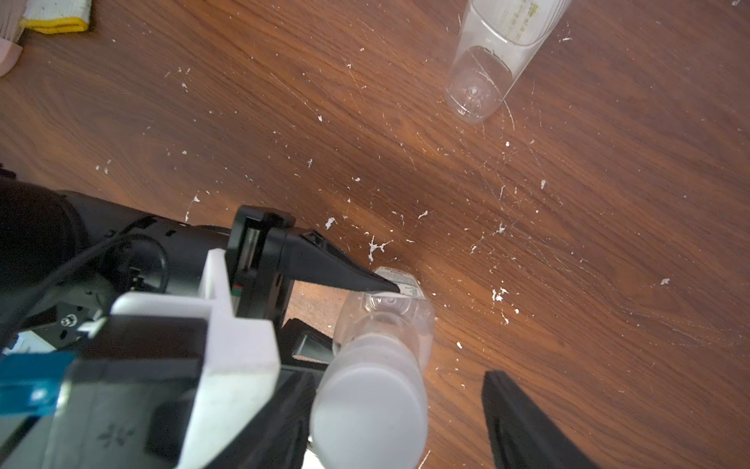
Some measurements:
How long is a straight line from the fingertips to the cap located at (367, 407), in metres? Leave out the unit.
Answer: 0.014
